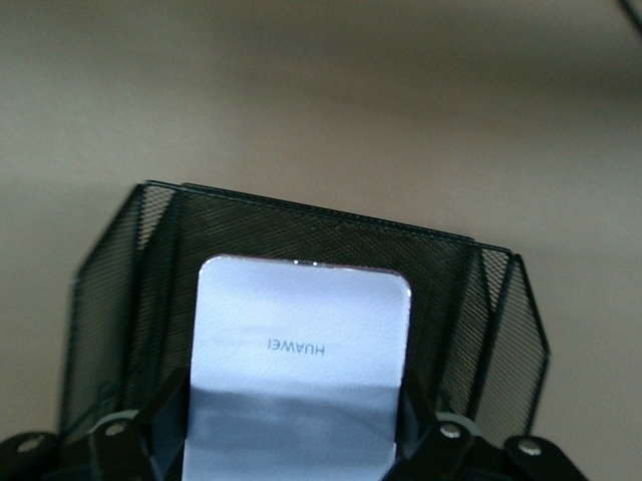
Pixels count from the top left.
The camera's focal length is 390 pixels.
Operator: Given pixel column 462, row 130 and the small squarish white-lavender phone located at column 300, row 375, return the one farther from the camera.
Robot: pixel column 462, row 130
Operator: Between pixel column 381, row 273 and pixel column 445, row 254, which is nearer the lens?
Robot: pixel column 381, row 273
Operator: Find the real distance, not the image one, between pixel column 204, row 69 and the small squarish white-lavender phone located at column 300, row 375. Give it in mm. Digits only.
Robot: 256
Operator: For this image, determine the depth of pixel column 464, row 107. Give it in mm. Digits only.
Robot: 314
Operator: From this vantage point, how far off is pixel column 204, row 69? Give it in mm. Digits only.
Robot: 299
Operator: How far from the camera would you say pixel column 231, row 232 is? Give it in mm. Digits only.
Robot: 311
Operator: what is distance of pixel column 47, row 177 to the camera
Give it in mm. Digits only.
Robot: 300
